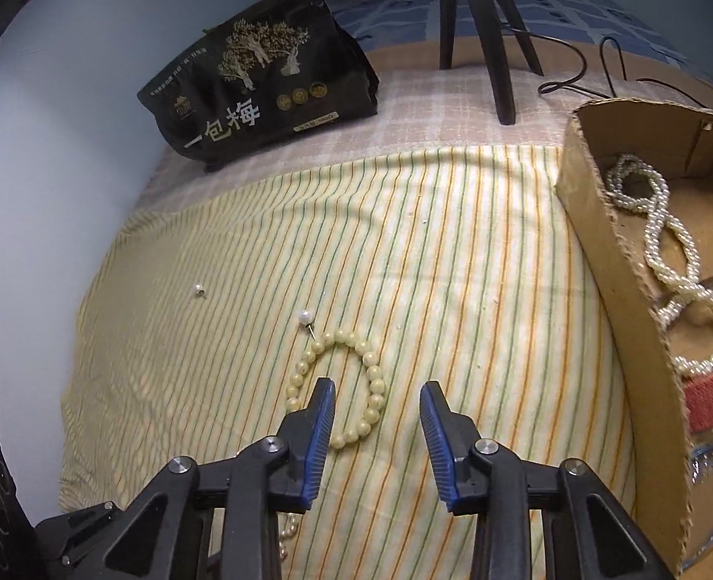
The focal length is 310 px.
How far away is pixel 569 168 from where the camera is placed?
0.384 ft

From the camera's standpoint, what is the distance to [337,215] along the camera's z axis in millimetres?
209

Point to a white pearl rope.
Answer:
[670, 258]

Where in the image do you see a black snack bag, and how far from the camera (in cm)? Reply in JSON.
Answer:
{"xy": [265, 93], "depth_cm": 24.5}

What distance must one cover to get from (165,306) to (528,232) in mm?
295

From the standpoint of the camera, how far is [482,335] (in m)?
0.139

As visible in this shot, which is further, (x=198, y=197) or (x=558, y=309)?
(x=198, y=197)

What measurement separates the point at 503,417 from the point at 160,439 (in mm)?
245

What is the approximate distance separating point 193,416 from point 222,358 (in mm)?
50

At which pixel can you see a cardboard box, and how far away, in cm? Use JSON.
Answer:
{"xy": [615, 268], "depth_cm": 8.9}

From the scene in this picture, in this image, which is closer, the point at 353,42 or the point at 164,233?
the point at 353,42

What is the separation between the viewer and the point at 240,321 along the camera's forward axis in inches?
8.05

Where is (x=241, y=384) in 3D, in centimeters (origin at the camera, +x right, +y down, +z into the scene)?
(-7.4, 5.9, 18.2)

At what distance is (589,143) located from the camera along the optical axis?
0.115 metres

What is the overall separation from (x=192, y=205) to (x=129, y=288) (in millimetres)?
125

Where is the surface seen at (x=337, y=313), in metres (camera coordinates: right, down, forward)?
(-0.011, 0.013, 0.176)

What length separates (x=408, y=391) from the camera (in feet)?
0.465

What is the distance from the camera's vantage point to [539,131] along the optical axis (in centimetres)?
18.2

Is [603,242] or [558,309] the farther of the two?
[558,309]

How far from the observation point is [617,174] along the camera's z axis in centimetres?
12.3
